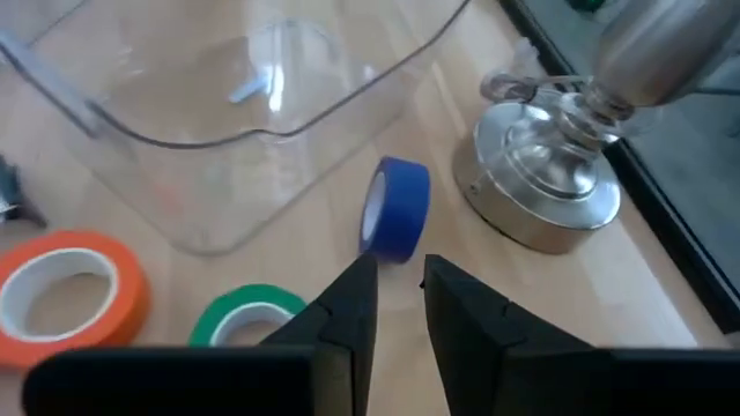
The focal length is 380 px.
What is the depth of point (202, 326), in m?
0.172
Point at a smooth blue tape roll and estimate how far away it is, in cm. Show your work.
Location: (397, 208)
Edge pixels: (382, 261), (407, 161)
Size in pixels = sqrt((407 - 382)^2 + (261 - 161)^2) = 103 px
True size: about 5.9 cm
Distance from the camera = focal length * true size / size in pixels = 380 * 5.9 / 103 = 21.8 cm
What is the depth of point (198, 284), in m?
0.205
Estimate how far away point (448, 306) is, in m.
0.084
